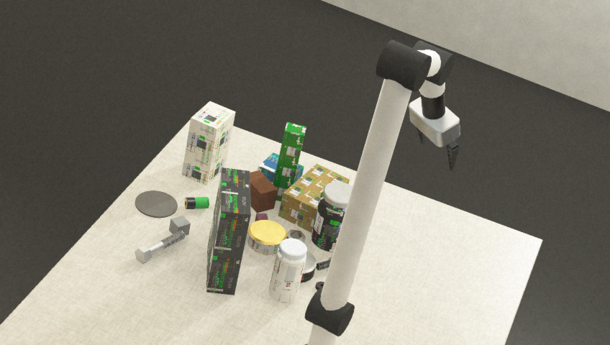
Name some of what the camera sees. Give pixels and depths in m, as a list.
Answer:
- jar [288,270]: 2.533 m
- can [265,236]: 2.698 m

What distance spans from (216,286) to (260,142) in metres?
0.581

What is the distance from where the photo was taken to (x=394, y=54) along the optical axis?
2073mm

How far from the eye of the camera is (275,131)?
4.569 metres

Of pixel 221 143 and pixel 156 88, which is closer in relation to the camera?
pixel 221 143

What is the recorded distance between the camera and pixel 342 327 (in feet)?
7.695

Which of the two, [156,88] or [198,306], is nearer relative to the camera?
[198,306]

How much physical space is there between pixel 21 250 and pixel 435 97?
1779mm

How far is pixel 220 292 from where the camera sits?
2572 mm

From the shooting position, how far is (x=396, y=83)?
2090mm

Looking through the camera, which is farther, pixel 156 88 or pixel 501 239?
pixel 156 88

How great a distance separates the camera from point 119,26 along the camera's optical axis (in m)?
4.974

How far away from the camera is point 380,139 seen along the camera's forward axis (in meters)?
2.143

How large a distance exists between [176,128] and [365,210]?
233.3 centimetres

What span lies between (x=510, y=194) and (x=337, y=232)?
1927mm

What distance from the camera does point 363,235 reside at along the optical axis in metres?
2.247

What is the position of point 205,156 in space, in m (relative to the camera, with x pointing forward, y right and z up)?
(2.828, -0.223, 0.036)

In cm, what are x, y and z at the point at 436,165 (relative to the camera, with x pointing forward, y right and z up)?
(458.7, 47.7, 2.5)
